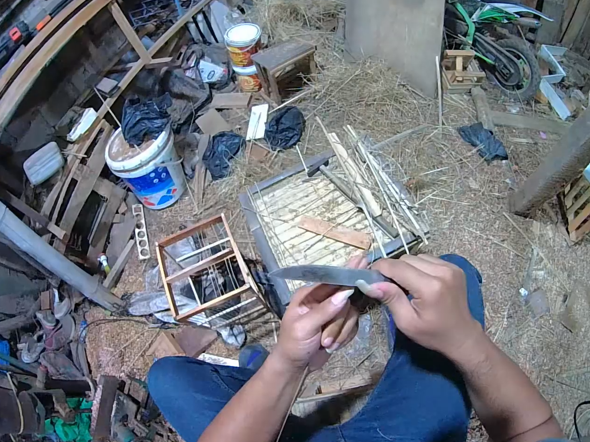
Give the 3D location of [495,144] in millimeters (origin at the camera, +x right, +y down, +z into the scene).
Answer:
(877, -339, 1009)

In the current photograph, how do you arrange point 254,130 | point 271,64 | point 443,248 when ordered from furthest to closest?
point 254,130, point 271,64, point 443,248

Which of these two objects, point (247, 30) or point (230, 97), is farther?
point (230, 97)

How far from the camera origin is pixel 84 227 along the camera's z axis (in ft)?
3.87

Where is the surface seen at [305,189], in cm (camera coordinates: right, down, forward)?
(2.8, -8.4, 75.9)

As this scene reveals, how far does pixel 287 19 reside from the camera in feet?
5.16

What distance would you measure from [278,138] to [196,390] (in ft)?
3.43

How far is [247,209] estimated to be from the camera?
0.77m

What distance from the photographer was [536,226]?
840mm

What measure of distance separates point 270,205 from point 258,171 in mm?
484

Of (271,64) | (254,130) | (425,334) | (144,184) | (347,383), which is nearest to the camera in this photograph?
(425,334)

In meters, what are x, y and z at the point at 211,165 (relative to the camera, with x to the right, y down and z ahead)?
(-0.381, -0.253, 1.259)

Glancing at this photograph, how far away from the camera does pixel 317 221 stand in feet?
2.34

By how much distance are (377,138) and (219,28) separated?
51.17 inches

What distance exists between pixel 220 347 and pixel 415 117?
1298 millimetres

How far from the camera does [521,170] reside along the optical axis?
95.8 cm

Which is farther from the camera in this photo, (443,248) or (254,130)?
(254,130)

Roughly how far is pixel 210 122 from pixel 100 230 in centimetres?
74.9

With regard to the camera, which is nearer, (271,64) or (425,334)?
(425,334)

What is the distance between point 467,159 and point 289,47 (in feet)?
3.18

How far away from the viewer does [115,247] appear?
1.19m

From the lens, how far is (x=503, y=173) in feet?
3.22

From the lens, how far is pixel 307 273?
269mm
